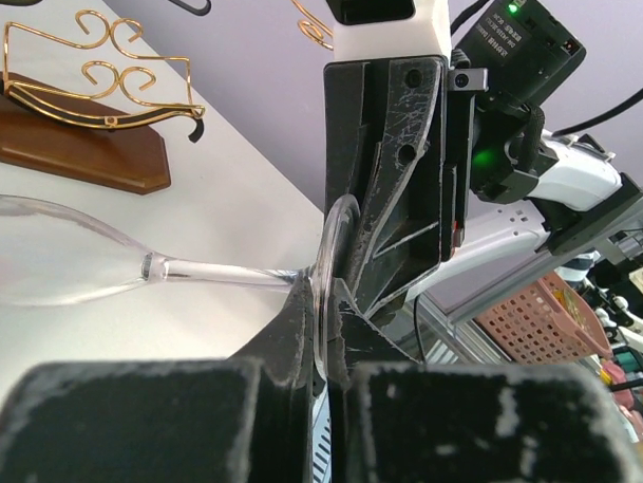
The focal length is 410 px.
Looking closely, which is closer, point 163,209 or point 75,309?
point 75,309

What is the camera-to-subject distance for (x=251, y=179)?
683 mm

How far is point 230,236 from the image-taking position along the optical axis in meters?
0.56

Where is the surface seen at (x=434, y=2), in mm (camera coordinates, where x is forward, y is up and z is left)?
(180, 107, -50)

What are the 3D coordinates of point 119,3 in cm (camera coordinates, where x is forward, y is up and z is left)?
(76.6, 44.6, 37.9)

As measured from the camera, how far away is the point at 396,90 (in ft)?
0.59

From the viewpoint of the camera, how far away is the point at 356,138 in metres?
0.19

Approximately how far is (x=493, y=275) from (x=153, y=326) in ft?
2.06

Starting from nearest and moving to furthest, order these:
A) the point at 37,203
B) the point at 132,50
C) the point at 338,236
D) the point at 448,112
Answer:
the point at 338,236 → the point at 448,112 → the point at 37,203 → the point at 132,50

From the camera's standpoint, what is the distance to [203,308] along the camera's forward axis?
0.46 m

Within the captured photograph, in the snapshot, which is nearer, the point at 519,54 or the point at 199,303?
the point at 519,54

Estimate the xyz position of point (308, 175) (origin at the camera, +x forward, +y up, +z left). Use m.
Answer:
(0.803, 0.128, 0.024)

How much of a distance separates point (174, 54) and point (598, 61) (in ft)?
2.35

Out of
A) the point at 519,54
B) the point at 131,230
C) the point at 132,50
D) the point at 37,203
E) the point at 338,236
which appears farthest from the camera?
the point at 132,50

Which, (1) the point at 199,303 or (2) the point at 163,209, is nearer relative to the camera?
(1) the point at 199,303

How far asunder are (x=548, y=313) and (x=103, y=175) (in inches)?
33.03

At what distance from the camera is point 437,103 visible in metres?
0.18

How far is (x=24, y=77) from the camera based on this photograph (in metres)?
0.46

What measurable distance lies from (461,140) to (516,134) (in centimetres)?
11.3

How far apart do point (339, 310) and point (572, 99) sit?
67.4cm

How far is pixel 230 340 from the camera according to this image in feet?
1.51

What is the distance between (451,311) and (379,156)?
0.73 meters

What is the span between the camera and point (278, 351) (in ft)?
0.28
